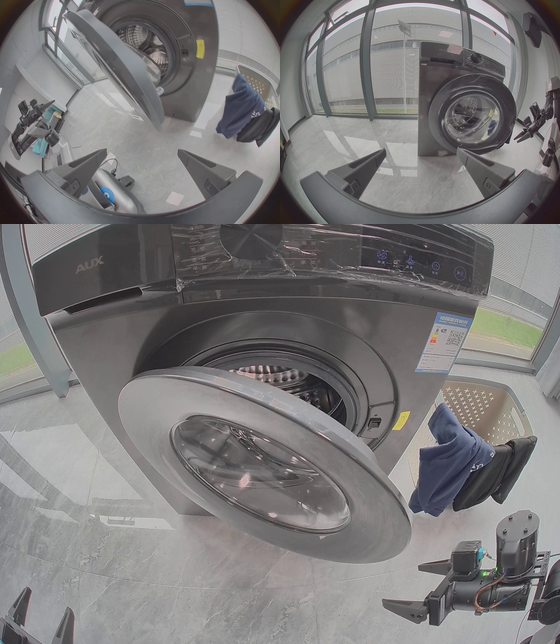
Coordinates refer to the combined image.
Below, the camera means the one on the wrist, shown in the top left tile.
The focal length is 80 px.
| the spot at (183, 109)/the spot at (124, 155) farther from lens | spot at (124, 155) |
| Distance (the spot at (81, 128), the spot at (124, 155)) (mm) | 1000 |
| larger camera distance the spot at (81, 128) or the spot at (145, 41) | spot at (81, 128) |
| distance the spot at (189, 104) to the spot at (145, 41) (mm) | 513 |
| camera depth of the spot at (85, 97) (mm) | 1783 |
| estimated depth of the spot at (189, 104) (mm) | 352 |
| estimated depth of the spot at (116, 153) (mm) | 594 |
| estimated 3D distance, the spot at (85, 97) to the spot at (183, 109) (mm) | 2260 |
